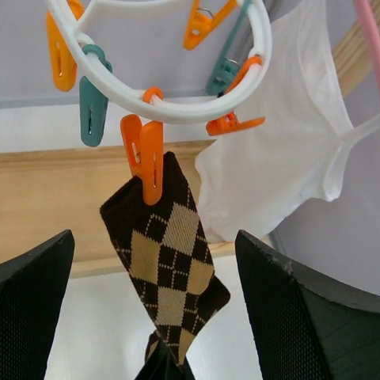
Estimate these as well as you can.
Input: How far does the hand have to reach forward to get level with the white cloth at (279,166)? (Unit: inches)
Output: 7.3 in along the approach axis.
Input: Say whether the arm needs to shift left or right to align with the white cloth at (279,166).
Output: Confirmed: right.
